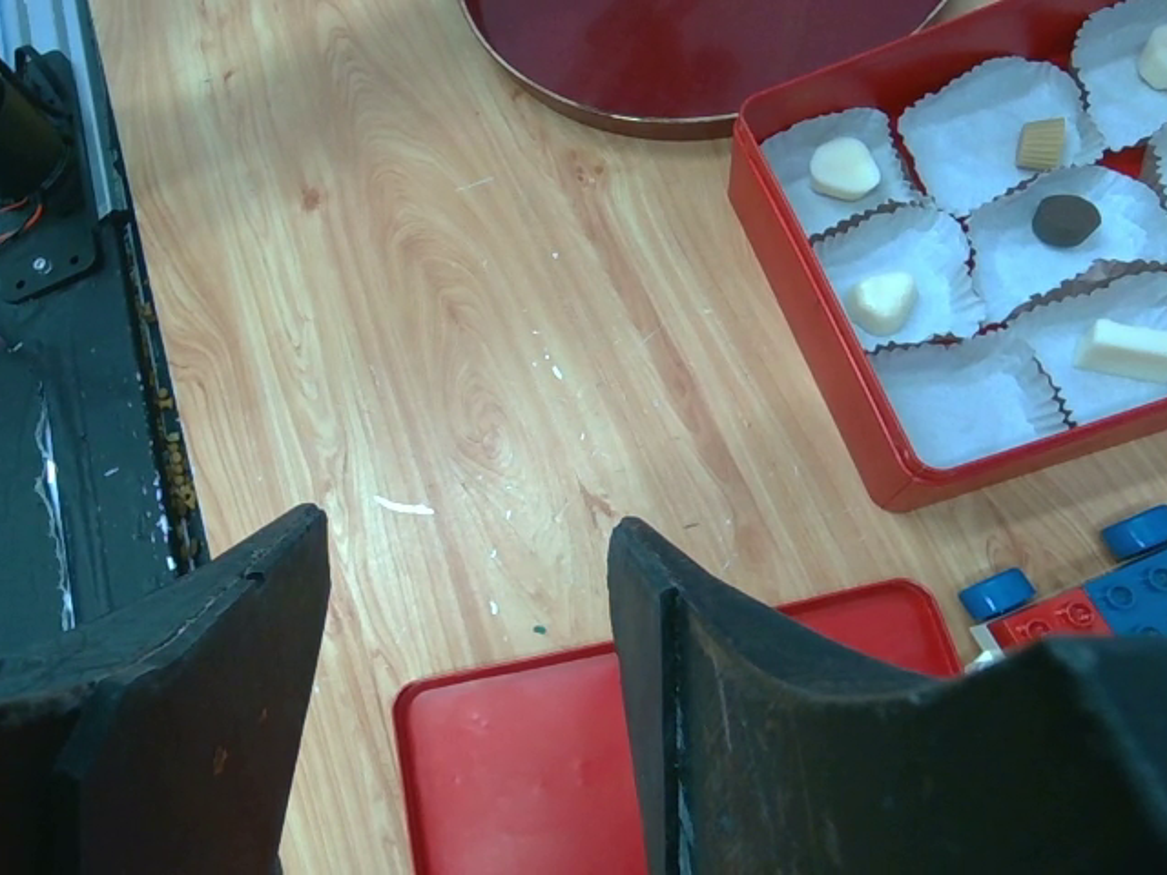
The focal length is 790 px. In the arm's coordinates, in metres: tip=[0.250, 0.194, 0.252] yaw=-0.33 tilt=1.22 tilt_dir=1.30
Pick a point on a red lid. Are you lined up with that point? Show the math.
Red lid: pixel (513, 739)
Spot straight below the gripper: (574, 637)
Error right in the image ≈ -0.030 m
Error up in the image ≈ -0.045 m
Image right, in the arm's axes = (cos(yaw), sin(yaw)) = (cos(-0.33), sin(-0.33)) = (0.946, -0.324)
Image up, in the arm's axes = (-sin(yaw), cos(yaw)) = (0.324, 0.946)
Move = error right · image right + error up · image up = -0.030 · (0.946, -0.324) + (-0.045) · (0.324, 0.946) = (-0.043, -0.033) m
New position = tip + move = (0.250, 0.194) + (-0.043, -0.033) = (0.207, 0.161) m
Length of the move = √((-0.043)² + (-0.033)²) = 0.054 m
Lined up (within 0.02 m)? 0.054 ≥ 0.02, so no
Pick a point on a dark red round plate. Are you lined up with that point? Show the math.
Dark red round plate: pixel (648, 68)
Spot straight below the gripper: (574, 637)
Error right in the image ≈ 0.057 m
Error up in the image ≈ 0.320 m
Image right, in the arm's axes = (cos(yaw), sin(yaw)) = (cos(-0.33), sin(-0.33)) = (0.946, -0.324)
Image up, in the arm's axes = (-sin(yaw), cos(yaw)) = (0.324, 0.946)
Move = error right · image right + error up · image up = 0.057 · (0.946, -0.324) + 0.320 · (0.324, 0.946) = (0.158, 0.284) m
New position = tip + move = (0.250, 0.194) + (0.158, 0.284) = (0.408, 0.478) m
Length of the move = √(0.158² + 0.284²) = 0.325 m
Lined up (within 0.02 m)? 0.325 ≥ 0.02, so no
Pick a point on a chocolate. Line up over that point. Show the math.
Chocolate: pixel (1065, 219)
Spot straight below the gripper: (574, 637)
Error right in the image ≈ 0.239 m
Error up in the image ≈ 0.180 m
Image right, in the arm's axes = (cos(yaw), sin(yaw)) = (cos(-0.33), sin(-0.33)) = (0.946, -0.324)
Image up, in the arm's axes = (-sin(yaw), cos(yaw)) = (0.324, 0.946)
Move = error right · image right + error up · image up = 0.239 · (0.946, -0.324) + 0.180 · (0.324, 0.946) = (0.284, 0.093) m
New position = tip + move = (0.250, 0.194) + (0.284, 0.093) = (0.534, 0.287) m
Length of the move = √(0.284² + 0.093²) = 0.299 m
Lined up before the move (within 0.02 m)? 0.299 ≥ 0.02, so no
